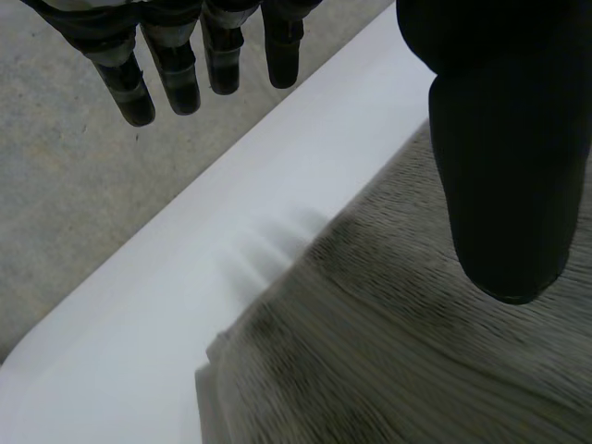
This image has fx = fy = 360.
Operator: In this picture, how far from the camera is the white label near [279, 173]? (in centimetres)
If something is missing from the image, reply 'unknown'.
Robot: unknown
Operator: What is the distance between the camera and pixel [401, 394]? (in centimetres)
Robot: 15.6
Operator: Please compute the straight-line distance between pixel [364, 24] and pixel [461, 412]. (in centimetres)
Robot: 65.1
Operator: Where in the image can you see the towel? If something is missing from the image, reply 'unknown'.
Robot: [415, 360]
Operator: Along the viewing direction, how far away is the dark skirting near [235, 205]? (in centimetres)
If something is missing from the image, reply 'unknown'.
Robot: unknown
